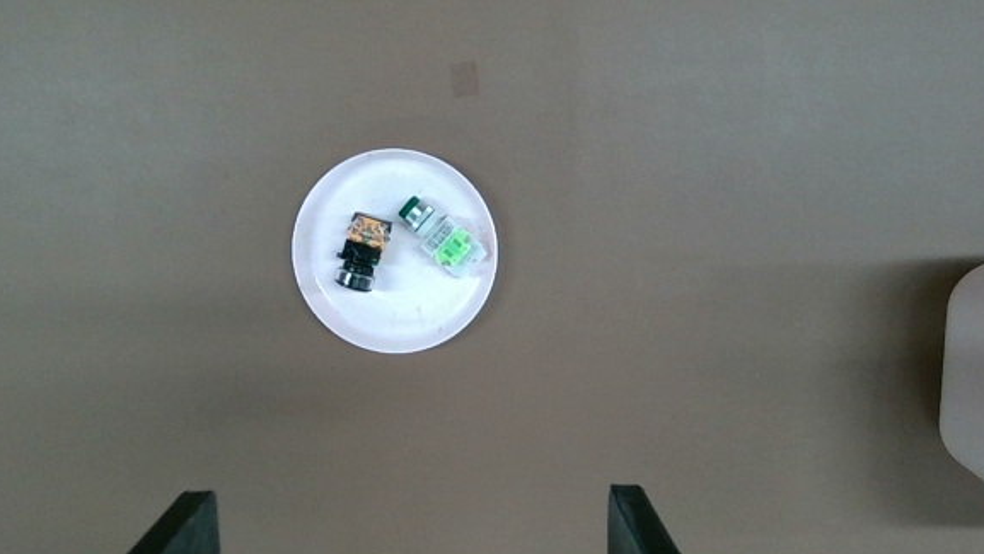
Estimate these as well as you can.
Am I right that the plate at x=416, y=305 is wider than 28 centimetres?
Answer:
no
